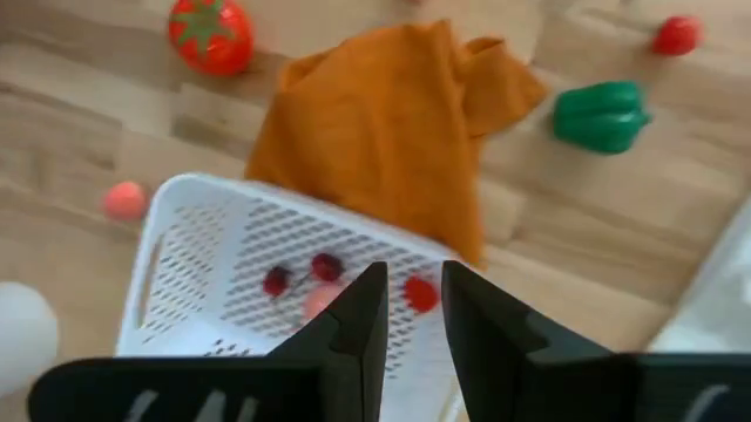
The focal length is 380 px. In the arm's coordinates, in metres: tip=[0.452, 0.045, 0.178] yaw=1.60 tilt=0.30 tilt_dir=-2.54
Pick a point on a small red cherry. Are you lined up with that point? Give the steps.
Small red cherry: at (326, 269)
Going straight down, the gripper lands at: (437, 211)
Offset right in the picture: about -0.077 m
Offset up in the picture: about -0.041 m
Picture right, in the arm's axes = (cos(yaw), sin(yaw)) = (cos(1.60), sin(1.60)) = (-0.029, 1.000)
Picture up, in the arm's axes = (-sin(yaw), cos(yaw)) = (-1.000, -0.029)
Move = offset right * picture right + offset up * picture up = -0.077 * (-0.029, 1.000) + (-0.041) * (-1.000, -0.029) = (0.043, -0.076) m
New position = tip + move = (0.452, 0.045) + (0.043, -0.076) = (0.495, -0.031) m
Distance to move = sqrt(0.043^2 + (-0.076)^2) = 0.087 m
Lined up (within 0.02 m)? 0.087 >= 0.02, so no
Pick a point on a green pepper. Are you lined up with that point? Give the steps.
Green pepper: at (601, 117)
Going straight down, the gripper lands at: (437, 211)
Offset right in the picture: about 0.100 m
Offset up in the picture: about 0.063 m
Picture right, in the arm's axes = (cos(yaw), sin(yaw)) = (cos(1.60), sin(1.60)) = (-0.029, 1.000)
Picture up, in the arm's axes = (-sin(yaw), cos(yaw)) = (-1.000, -0.029)
Move = offset right * picture right + offset up * picture up = 0.100 * (-0.029, 1.000) + 0.063 * (-1.000, -0.029) = (-0.066, 0.098) m
New position = tip + move = (0.452, 0.045) + (-0.066, 0.098) = (0.386, 0.143) m
Distance to move = sqrt((-0.066)^2 + 0.098^2) = 0.118 m
Lined up (within 0.02 m)? 0.118 >= 0.02, so no
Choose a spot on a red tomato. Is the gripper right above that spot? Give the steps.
Red tomato: at (209, 22)
Going straight down, the gripper lands at: (437, 211)
Offset right in the picture: about -0.148 m
Offset up in the picture: about 0.126 m
Picture right, in the arm's axes = (cos(yaw), sin(yaw)) = (cos(1.60), sin(1.60)) = (-0.029, 1.000)
Picture up, in the arm's axes = (-sin(yaw), cos(yaw)) = (-1.000, -0.029)
Move = offset right * picture right + offset up * picture up = -0.148 * (-0.029, 1.000) + 0.126 * (-1.000, -0.029) = (-0.122, -0.152) m
New position = tip + move = (0.452, 0.045) + (-0.122, -0.152) = (0.330, -0.107) m
Distance to move = sqrt((-0.122)^2 + (-0.152)^2) = 0.195 m
Lined up (within 0.02 m)? 0.195 >= 0.02, so no
